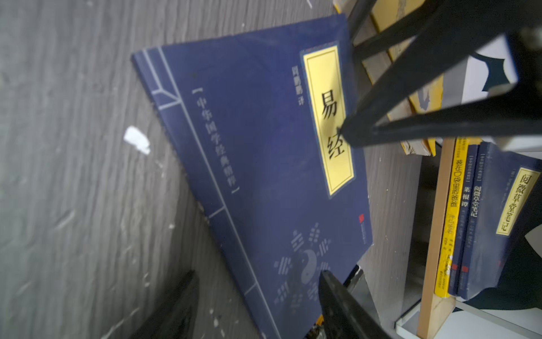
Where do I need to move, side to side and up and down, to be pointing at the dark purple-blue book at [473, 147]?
Right by 27.5 cm, up by 0.4 cm
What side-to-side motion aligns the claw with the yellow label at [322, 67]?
Right by 4.3 cm
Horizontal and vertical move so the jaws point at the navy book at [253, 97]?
Left by 0.2 cm, up by 7.5 cm
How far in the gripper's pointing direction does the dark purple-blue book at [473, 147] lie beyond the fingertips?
16.3 cm
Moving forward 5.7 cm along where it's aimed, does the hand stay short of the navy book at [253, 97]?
No
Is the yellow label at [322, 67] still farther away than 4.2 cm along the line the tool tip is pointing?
Yes
